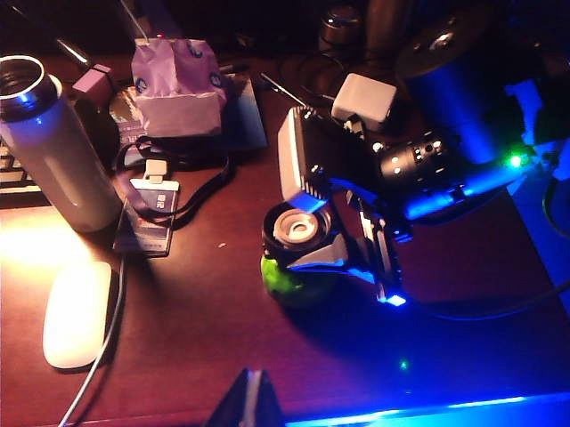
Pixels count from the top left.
Operator: How far in the gripper's pointing direction does the black lanyard near (147,214) lie beyond the fingertips, in mm?
Robot: 364
Operator: whats the distance gripper tips -> the white mouse near (76,311)
[mm]
Robot: 389
Operator: If you want to line up with the black lanyard near (147,214), is it a left or a right move?
Robot: left
Operator: Do we move right or left to line up with the black thermos bottle cap near (298,233)?
Robot: right
Operator: What's the approach distance from the fingertips to the black thermos bottle cap near (298,233), in mm?
Robot: 247
